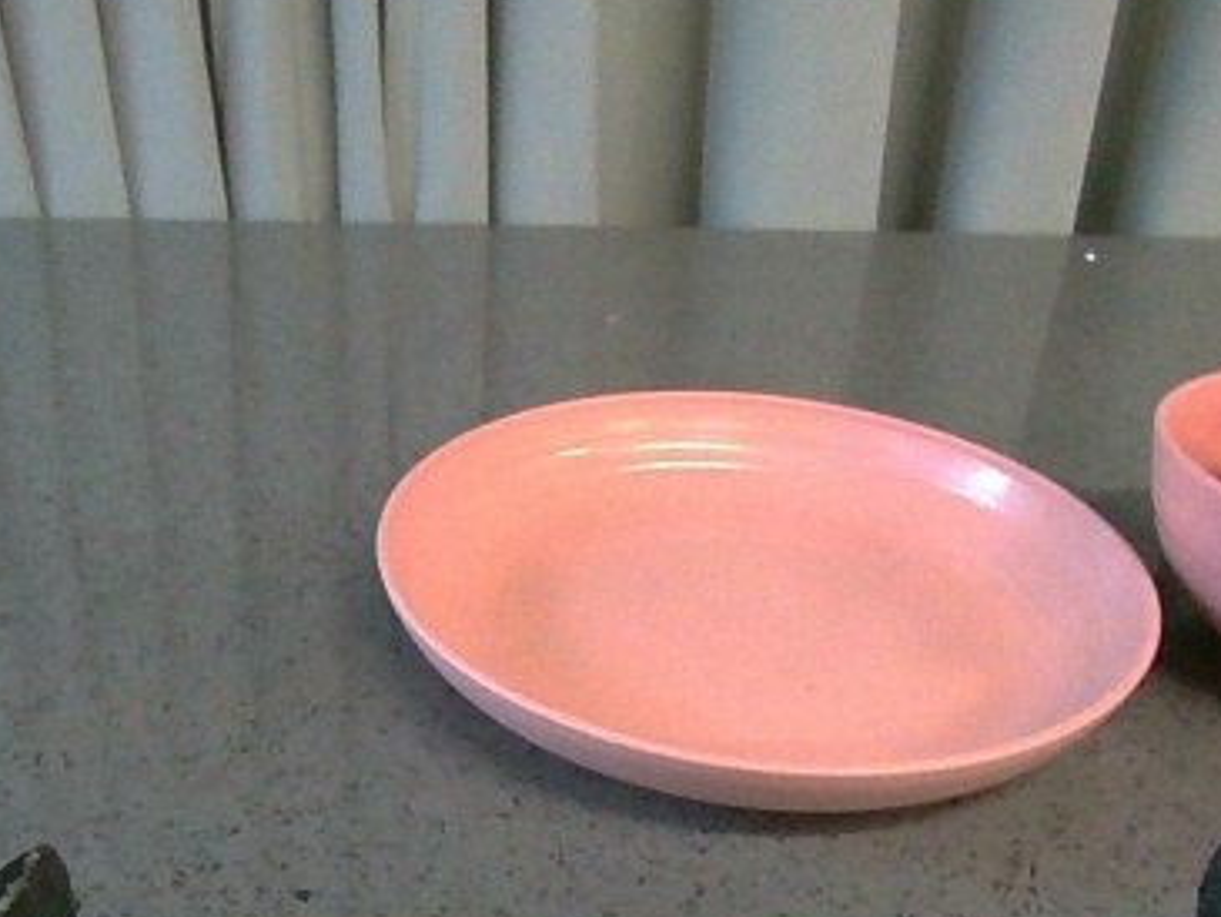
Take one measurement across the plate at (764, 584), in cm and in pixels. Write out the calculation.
True size ≈ 18.0 cm
Opposite edges: (376, 559), (1157, 646)
Size in the image = √((1157 - 376)² + (646 - 559)²) = 786 px
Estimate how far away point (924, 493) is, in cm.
39.2
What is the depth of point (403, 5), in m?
0.654
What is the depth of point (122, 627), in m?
0.352
